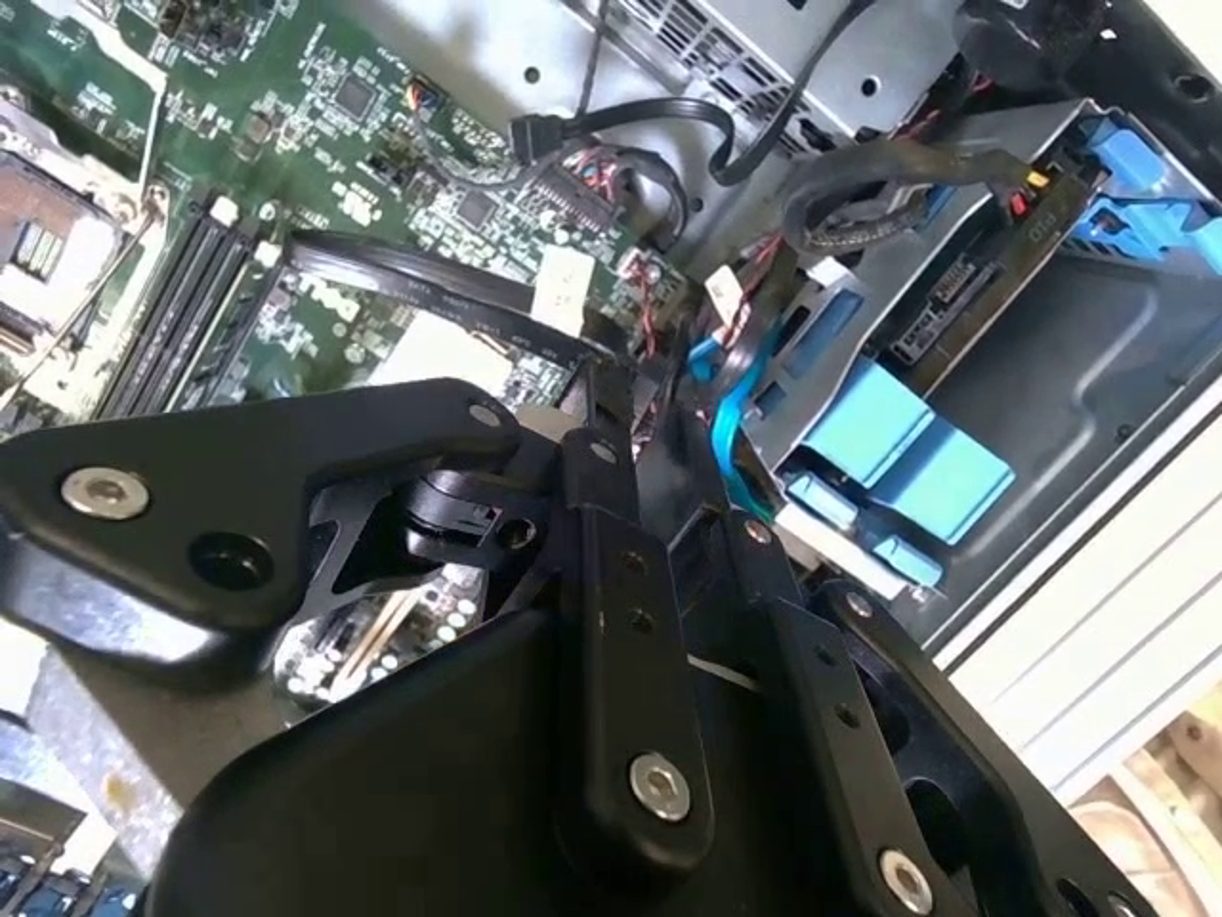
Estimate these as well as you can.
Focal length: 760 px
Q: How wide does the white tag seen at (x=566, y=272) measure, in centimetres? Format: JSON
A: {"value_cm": 1.3}
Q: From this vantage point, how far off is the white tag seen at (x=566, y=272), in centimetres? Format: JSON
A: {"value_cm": 18.7}
